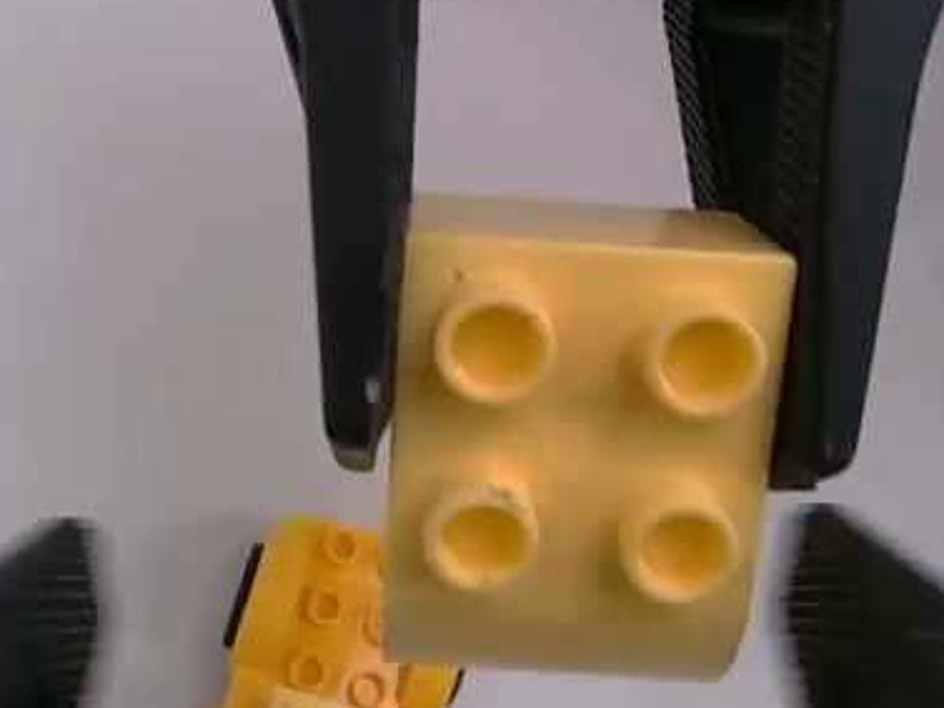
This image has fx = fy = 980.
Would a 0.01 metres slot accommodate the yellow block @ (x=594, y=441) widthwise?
No.
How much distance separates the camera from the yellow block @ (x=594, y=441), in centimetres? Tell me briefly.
Measured from the camera, the yellow block @ (x=594, y=441) is 8.0 centimetres away.
